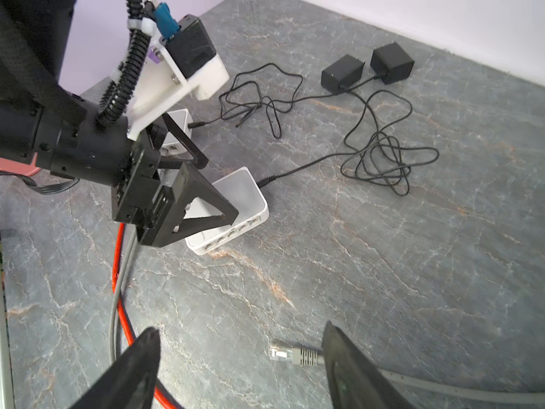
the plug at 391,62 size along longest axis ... 6 centimeters
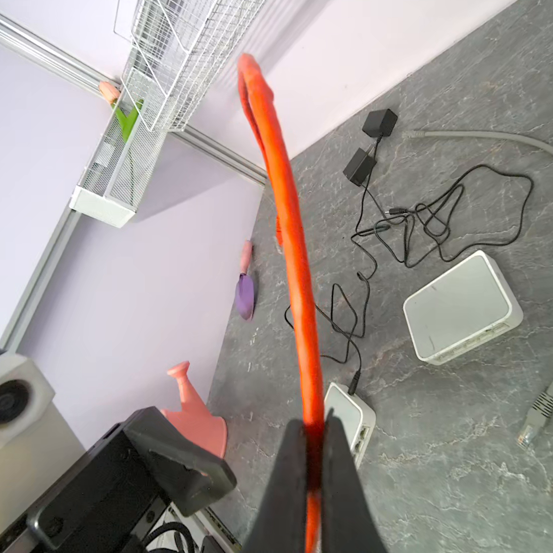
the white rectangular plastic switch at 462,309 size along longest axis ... 10 centimeters
